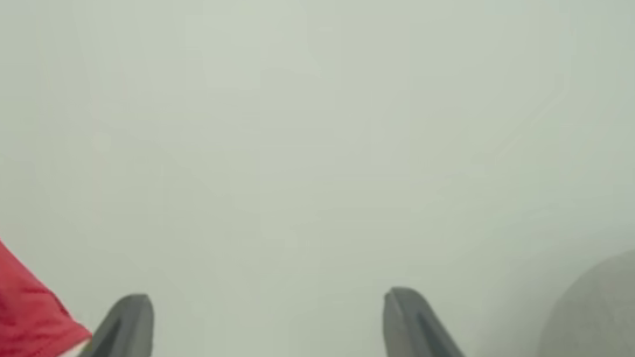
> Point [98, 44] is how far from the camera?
23.4 in
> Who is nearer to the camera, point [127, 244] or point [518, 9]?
point [518, 9]
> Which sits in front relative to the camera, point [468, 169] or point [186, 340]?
point [468, 169]
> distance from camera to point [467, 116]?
23.1 in
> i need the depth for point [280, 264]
26.5 in
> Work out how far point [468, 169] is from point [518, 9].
6.0 in
